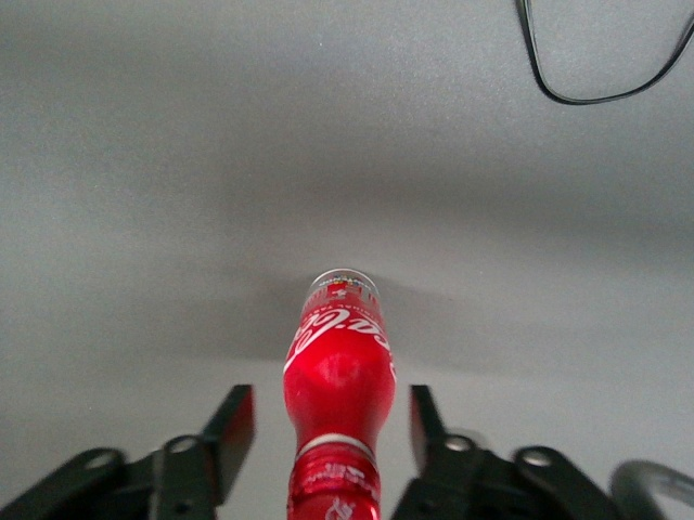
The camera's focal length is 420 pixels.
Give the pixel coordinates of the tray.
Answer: The camera can't see the tray from here.
Please estimate how far the surface at column 165, row 496 lies from the surface at column 538, row 200.
Answer: About 10.6 inches.
does the surface at column 670, row 75 exceed 4 inches in distance from the camera
Answer: Yes.
Locate a bottle and estimate the distance from the camera (inches).
Answer: column 335, row 379, 6.3 inches
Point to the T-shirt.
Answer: I don't see any T-shirt in this image.
